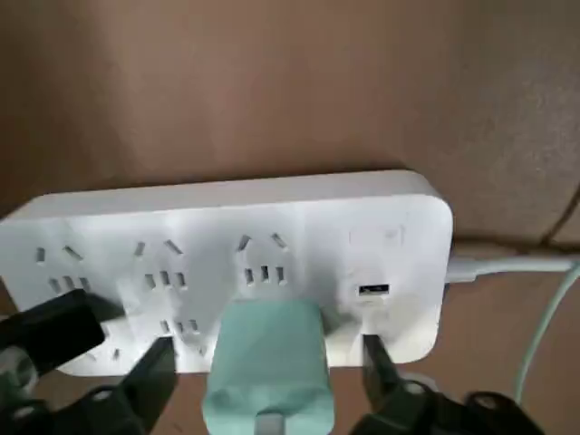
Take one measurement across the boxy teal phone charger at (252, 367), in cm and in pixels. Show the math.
Real span ≈ 4.0 cm
Edges: (211, 367), (327, 367)
Span in pixels = 327 - 211 = 116 px
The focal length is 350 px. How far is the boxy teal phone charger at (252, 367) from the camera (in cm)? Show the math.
Depth = focal length · real span / span in pixels = 350 · 4.0 / 116 = 12.1 cm
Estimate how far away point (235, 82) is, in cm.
13.5
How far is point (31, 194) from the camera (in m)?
0.155
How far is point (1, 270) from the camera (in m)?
0.142
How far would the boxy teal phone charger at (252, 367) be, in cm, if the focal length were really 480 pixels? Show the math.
Depth = focal length · real span / span in pixels = 480 · 4.0 / 116 = 16.6 cm
